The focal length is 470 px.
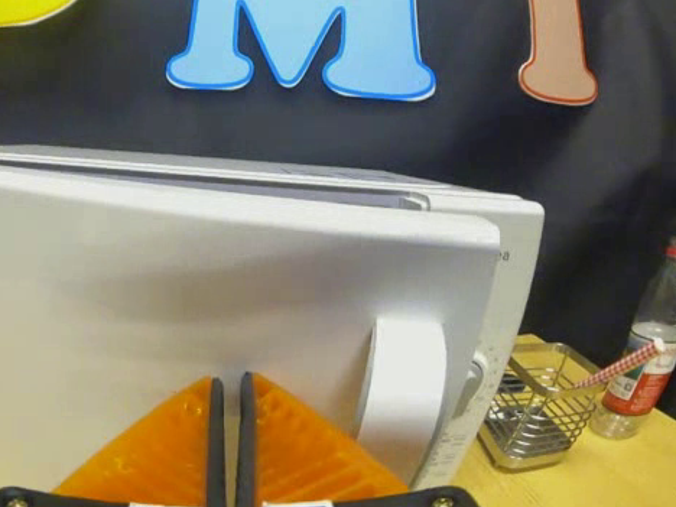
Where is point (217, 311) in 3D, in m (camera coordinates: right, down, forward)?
(-0.037, 0.022, 0.146)

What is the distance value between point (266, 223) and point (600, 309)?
2.261ft

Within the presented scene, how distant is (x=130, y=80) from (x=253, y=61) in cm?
15.7

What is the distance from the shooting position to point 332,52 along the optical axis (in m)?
0.530

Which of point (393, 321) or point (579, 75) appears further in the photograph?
point (579, 75)

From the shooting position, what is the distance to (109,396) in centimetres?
15.8

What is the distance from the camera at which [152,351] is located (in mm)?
151

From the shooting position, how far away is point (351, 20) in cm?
52.4

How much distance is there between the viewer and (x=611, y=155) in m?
0.605

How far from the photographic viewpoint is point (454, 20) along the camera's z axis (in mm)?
541

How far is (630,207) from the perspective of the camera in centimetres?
62.3

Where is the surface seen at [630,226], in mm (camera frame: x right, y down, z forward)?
(456, -28, 629)

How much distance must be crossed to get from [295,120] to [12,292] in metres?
0.451

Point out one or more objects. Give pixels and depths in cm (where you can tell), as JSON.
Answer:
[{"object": "plastic bottle", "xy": [670, 299]}, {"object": "white microwave", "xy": [166, 304], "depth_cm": 14.6}, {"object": "wire basket", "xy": [538, 405]}, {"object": "control panel", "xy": [520, 288], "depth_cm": 24.3}]

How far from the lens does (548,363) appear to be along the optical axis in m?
0.402

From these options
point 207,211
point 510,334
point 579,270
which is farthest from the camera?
point 579,270

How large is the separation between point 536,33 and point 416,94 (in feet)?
0.731

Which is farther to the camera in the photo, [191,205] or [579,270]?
[579,270]
